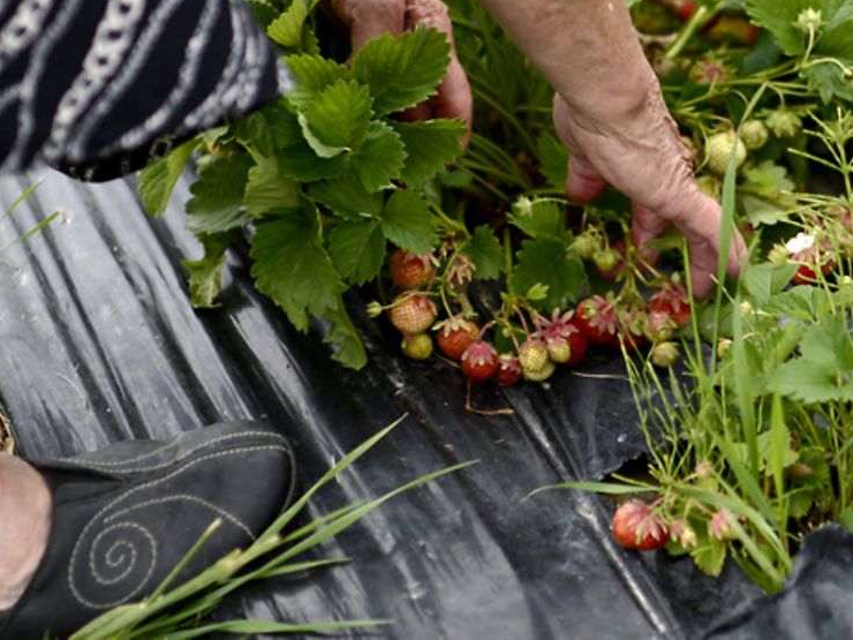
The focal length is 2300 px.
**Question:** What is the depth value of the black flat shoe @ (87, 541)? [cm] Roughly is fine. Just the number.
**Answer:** 95

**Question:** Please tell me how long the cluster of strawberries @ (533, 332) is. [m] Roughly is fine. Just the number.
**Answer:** 0.14

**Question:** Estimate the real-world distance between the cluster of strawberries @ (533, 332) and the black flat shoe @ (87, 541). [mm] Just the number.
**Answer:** 235

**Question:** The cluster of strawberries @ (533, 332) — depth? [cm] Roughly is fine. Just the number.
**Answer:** 107

